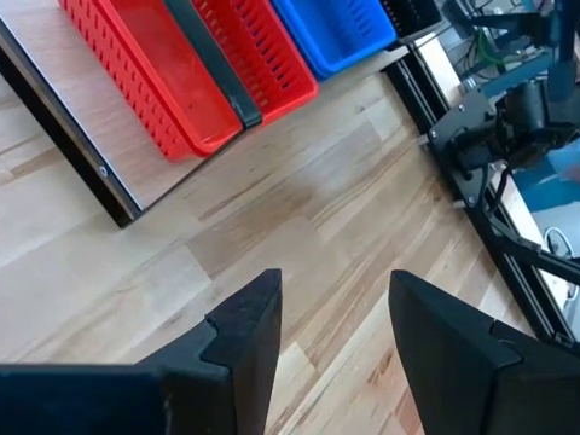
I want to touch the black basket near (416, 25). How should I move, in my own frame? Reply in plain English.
Approximately 10.4 centimeters to the right, 10.9 centimeters up and 36.1 centimeters forward.
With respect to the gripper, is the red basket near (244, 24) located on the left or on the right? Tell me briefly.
Going by the photo, left.
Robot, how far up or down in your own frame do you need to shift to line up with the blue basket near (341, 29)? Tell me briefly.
Roughly 10.1 centimeters up.
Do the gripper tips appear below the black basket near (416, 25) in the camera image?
Yes.
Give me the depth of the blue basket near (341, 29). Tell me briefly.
Somewhere near 37.8 centimeters.
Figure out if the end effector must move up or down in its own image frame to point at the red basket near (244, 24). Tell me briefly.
Up, in the camera frame.
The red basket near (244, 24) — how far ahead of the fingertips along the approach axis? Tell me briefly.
22.6 centimeters in the pointing direction.
